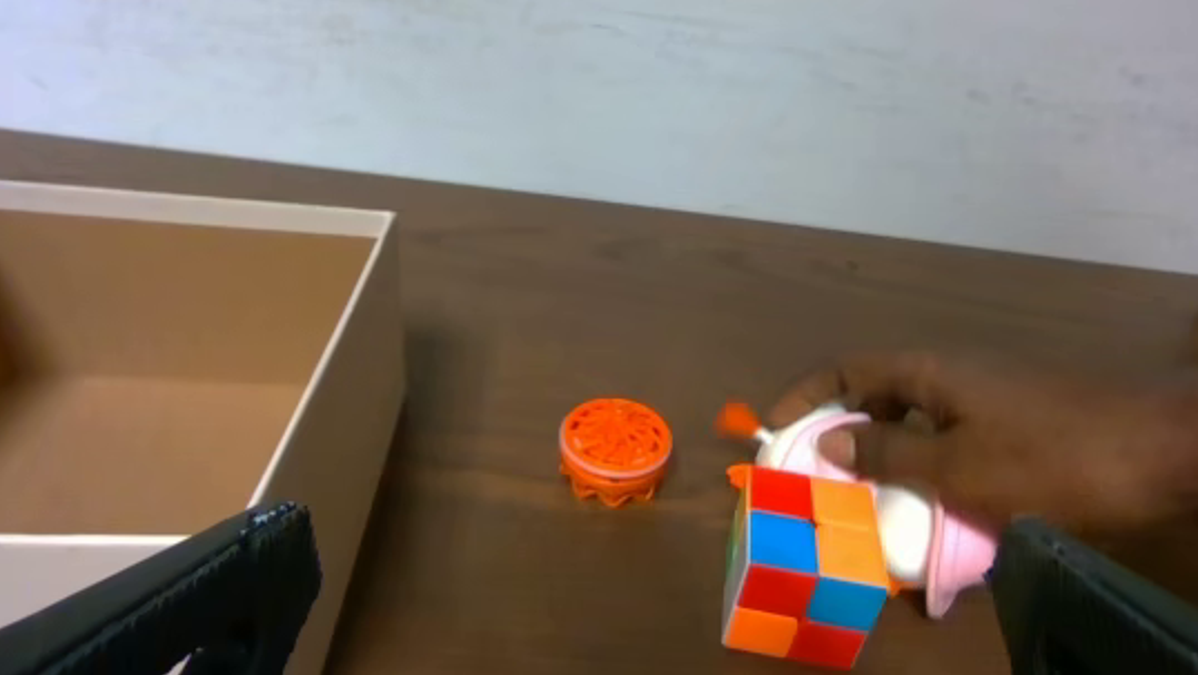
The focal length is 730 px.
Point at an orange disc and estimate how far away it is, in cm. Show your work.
Location: (617, 442)
Opposite edges: (562, 452), (669, 452)
Apparent size = 669 − 562 = 107 px
Real size ≈ 4.8 cm
Depth = focal length × real size / apparent size = 730 × 4.8 / 107 = 32.7 cm
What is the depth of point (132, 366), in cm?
35.0
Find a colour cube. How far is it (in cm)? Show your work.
Location: (811, 587)
Opposite edges: (796, 659), (826, 478)
Apparent size = √((826 − 796)² + (659 − 478)²) = 183 px
Real size ≈ 6.6 cm
Depth = focal length × real size / apparent size = 730 × 6.6 / 183 = 26.3 cm
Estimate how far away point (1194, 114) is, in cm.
57.7
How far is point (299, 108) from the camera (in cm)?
56.2
